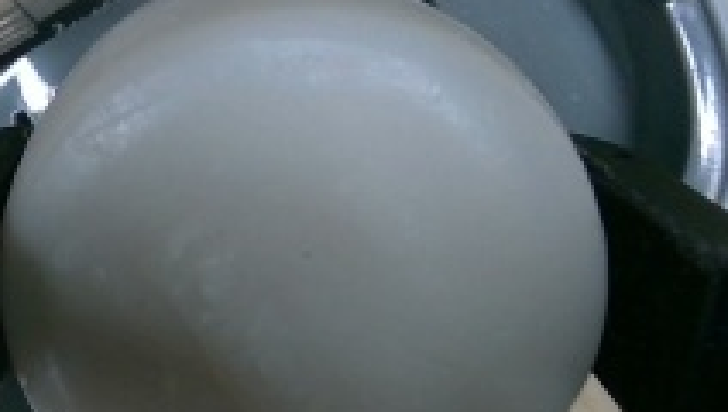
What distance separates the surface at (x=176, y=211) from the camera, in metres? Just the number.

0.068

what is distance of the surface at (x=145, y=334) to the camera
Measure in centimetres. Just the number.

7.2

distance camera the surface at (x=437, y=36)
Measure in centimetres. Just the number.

7.3

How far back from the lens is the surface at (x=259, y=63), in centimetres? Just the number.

6.7

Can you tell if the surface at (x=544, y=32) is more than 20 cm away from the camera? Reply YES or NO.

NO.

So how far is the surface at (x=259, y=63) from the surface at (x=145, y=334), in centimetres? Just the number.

2.9

